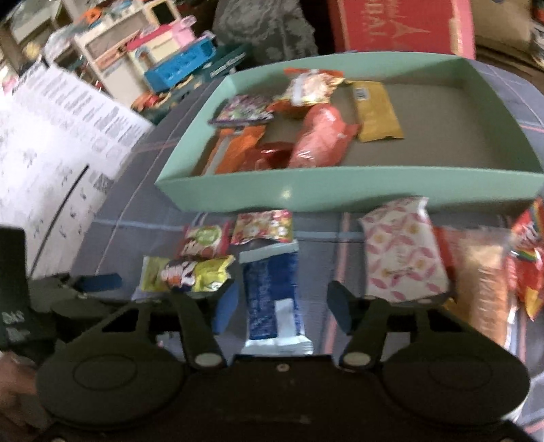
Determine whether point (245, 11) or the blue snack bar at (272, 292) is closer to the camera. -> Between the blue snack bar at (272, 292) and point (245, 11), the nearer to the camera turns out to be the blue snack bar at (272, 292).
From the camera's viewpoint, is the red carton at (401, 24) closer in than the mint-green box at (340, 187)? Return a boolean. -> False
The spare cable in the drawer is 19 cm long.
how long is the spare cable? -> The spare cable is 19 cm long.
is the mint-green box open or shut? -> It's open at the top.
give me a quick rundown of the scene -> A black gripper is over a surface covered with patterned cloth, with small wrapped packets scattered around. Behind them is a larger container with more packets gathered toward its left side. More clutter is visible in the background.
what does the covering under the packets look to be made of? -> It looks like woven or printed fabric.
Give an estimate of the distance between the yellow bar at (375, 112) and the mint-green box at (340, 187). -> The Euclidean distance from the yellow bar at (375, 112) to the mint-green box at (340, 187) measures 14.0 cm.
